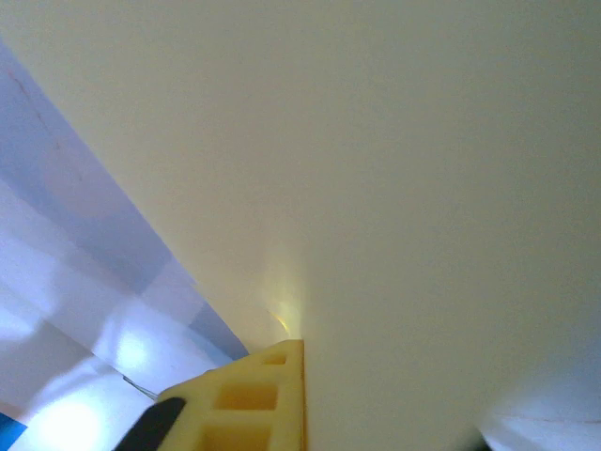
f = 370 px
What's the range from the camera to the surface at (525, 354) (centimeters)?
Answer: 7 centimeters
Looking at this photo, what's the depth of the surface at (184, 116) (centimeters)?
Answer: 7 centimeters
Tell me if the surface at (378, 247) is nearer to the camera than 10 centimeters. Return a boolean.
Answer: True
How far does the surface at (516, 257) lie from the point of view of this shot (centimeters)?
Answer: 6 centimeters
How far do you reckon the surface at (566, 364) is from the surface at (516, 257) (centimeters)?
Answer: 3 centimeters
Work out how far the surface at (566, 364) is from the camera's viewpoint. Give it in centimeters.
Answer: 7 centimeters
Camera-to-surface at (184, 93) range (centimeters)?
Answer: 6 centimeters
